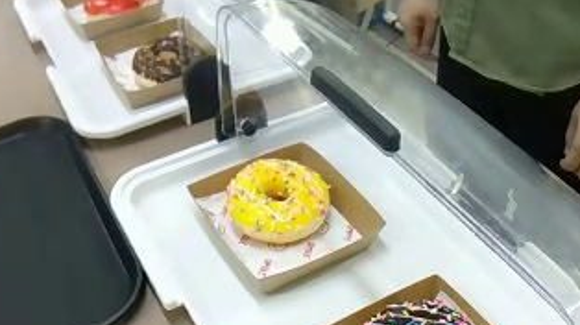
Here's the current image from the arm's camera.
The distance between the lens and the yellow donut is 62 centimetres.
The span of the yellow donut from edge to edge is 9 centimetres.
